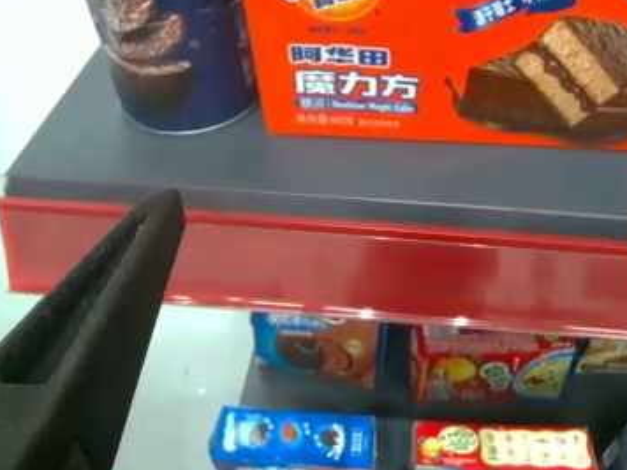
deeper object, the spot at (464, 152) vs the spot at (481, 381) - the spot at (481, 381)
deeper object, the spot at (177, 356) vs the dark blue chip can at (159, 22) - the spot at (177, 356)
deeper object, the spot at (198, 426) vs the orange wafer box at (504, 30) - the spot at (198, 426)
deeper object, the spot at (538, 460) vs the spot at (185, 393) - the spot at (185, 393)
